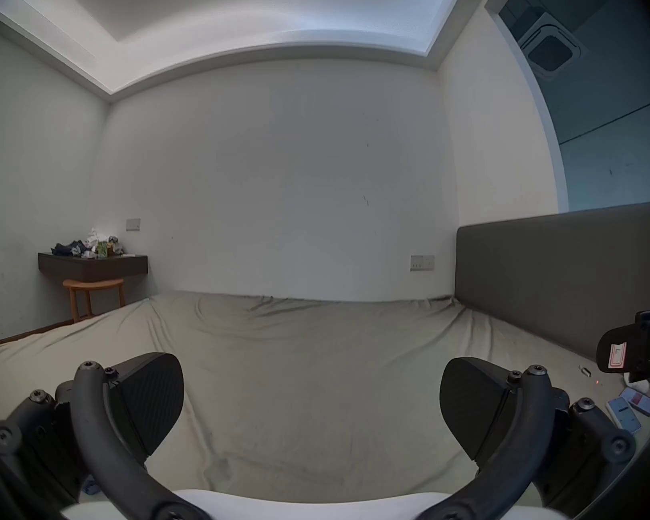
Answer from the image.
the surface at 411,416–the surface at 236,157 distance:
1.65 m.
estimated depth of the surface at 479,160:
1.12 m.
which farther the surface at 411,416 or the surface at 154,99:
The surface at 154,99.
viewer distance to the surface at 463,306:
1.23 m.
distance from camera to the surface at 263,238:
1.43 m.
